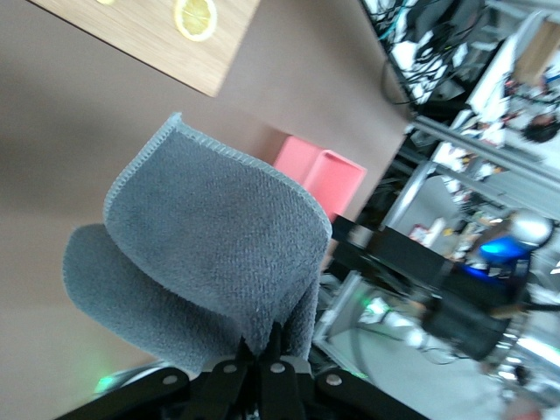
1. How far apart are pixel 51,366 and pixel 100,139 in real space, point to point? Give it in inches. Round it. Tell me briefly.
Pixel 51,366 and pixel 100,139 are 17 inches apart.
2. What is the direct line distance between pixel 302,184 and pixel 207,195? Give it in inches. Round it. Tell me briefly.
The estimated distance from pixel 207,195 to pixel 302,184 is 22 inches.
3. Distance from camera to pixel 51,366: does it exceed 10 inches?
Yes.
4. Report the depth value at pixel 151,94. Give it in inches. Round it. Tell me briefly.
The scene depth at pixel 151,94 is 18 inches.
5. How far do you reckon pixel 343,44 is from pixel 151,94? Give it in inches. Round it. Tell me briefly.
Between pixel 343,44 and pixel 151,94, the distance is 17 inches.
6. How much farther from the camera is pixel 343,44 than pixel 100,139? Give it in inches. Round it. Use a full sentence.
Pixel 343,44 is farther from the camera than pixel 100,139 by 11 inches.
